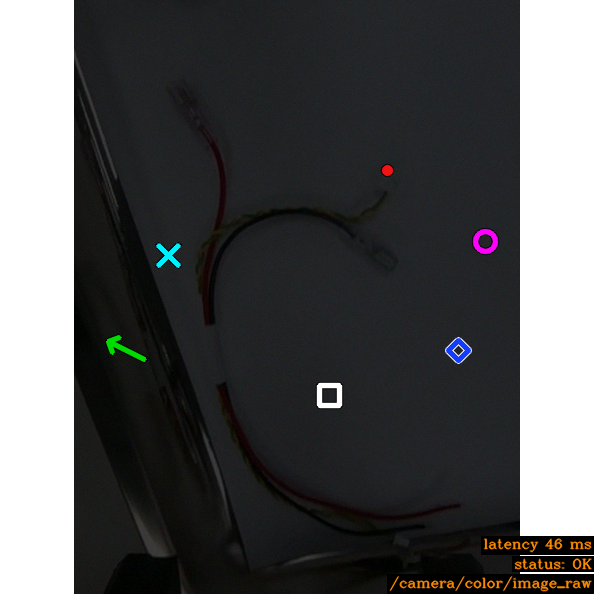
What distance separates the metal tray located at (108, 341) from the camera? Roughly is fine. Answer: The distance between the lens and the metal tray located at (108, 341) is 18 cm.
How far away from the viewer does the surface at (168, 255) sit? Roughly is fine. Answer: In camera coordinates, the surface at (168, 255) has a depth of 19 cm.
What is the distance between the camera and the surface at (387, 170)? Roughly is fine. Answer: The distance between the lens and the surface at (387, 170) is 17 cm.
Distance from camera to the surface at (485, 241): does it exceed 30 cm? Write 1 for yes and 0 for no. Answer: 0
